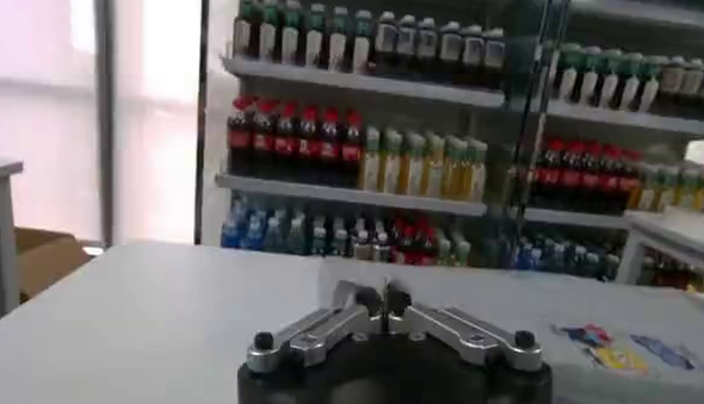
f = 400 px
Range to pixel (165,359)? In meters, please. Round it. Return JSON.
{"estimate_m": 0.3}

I need to know which is nearer the camera, pixel (185,100) or pixel (395,213). Return JSON.
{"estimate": "pixel (395,213)"}

how far behind pixel (97,268), depth-wise, is pixel (481,218)? In meters, please. Round it. Return JSON.
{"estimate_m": 0.9}

Give me the direct distance from pixel (687,37) to pixel (395,213). In meters, please. Round it. Return JSON.
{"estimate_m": 1.3}

From the camera, how far is pixel (309,231)? In meters, please. Round it. Return JSON.
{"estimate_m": 1.4}

